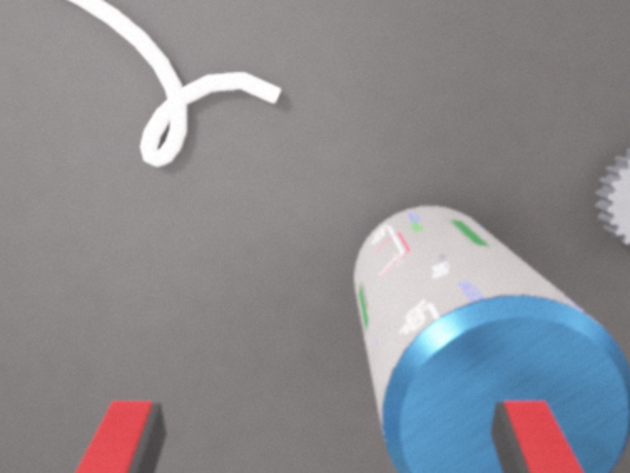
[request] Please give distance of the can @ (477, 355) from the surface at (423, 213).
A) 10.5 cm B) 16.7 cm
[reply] A
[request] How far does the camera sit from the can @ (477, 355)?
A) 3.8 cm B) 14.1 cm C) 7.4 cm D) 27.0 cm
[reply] B
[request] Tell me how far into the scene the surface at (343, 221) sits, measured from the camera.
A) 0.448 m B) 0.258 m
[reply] B
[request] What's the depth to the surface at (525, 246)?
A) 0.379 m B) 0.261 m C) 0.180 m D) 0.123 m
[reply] B
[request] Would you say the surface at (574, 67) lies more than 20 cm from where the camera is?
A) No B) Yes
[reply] B
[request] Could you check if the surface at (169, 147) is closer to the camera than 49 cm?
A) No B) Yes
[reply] B
